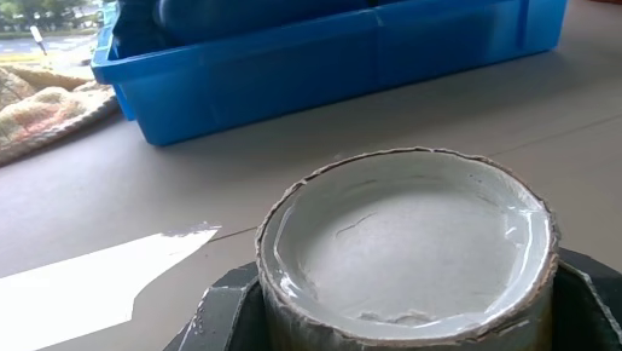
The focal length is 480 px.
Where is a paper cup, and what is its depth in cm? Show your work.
Position in the image: (408, 260)
Edge pixels: (273, 342), (550, 338)
Size in the image = √((550 − 273)² + (342 − 338)²) = 277 px
Actual size ≈ 4.5 cm
Distance = focal length × actual size ÷ size in the image = 480 × 4.5 ÷ 277 = 7.8 cm
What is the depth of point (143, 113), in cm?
28.8
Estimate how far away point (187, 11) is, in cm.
28.0
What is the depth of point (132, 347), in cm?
16.7
